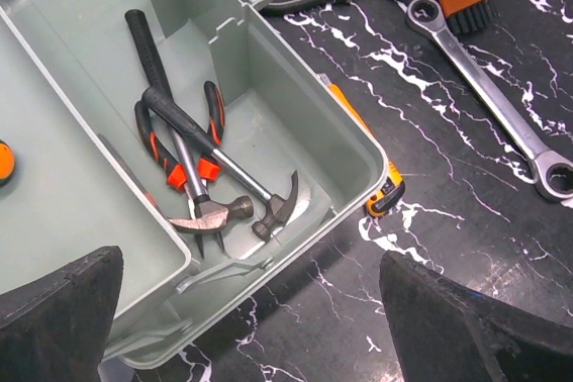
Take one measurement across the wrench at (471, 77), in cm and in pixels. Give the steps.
True size ≈ 23.1 cm
Endpoints: (409, 5), (572, 196)
Size in pixels = √((572 - 409)² + (196 - 5)²) = 251 px
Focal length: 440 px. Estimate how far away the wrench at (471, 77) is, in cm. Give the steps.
Distance from the camera = focal length · true size / size in pixels = 440 · 23.1 / 251 = 40.5 cm
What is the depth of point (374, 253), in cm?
37.9
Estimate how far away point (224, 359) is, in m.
0.368
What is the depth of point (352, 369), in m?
0.358
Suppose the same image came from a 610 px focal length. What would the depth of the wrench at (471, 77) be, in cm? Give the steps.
Distance from the camera = focal length · true size / size in pixels = 610 · 23.1 / 251 = 56.1 cm
